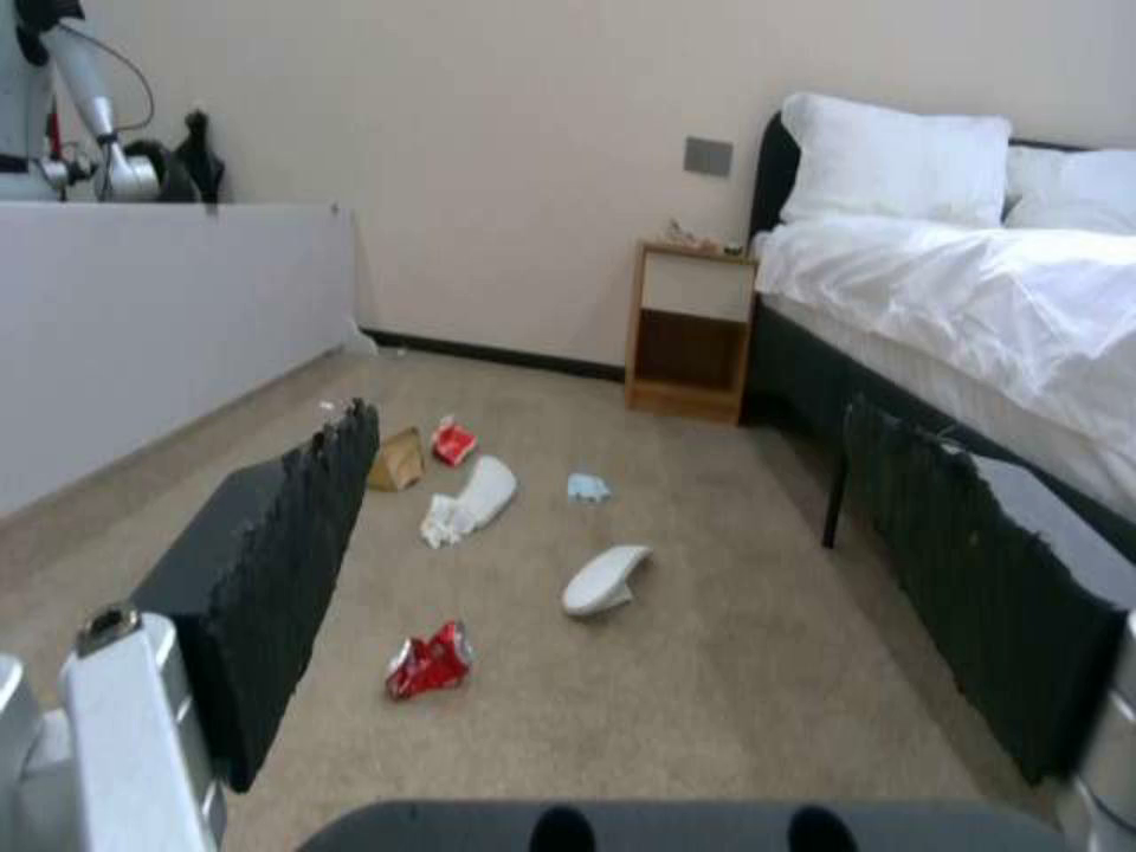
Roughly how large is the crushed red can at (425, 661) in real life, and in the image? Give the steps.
True span ≈ 11.5 cm
Edges: (387, 675), (470, 647)
Span in pixels = √((470 - 387)² + (675 - 647)²) = 88 px
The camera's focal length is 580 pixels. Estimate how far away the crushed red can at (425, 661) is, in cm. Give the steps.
Depth = focal length × true span / span in pixels = 580 × 11.5 / 88 = 75.8 cm
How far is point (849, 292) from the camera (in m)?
1.249
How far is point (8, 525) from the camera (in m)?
1.004
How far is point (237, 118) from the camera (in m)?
2.209
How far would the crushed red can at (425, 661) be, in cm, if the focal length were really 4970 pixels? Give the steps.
Depth = focal length × true span / span in pixels = 4970 × 11.5 / 88 = 649.5 cm
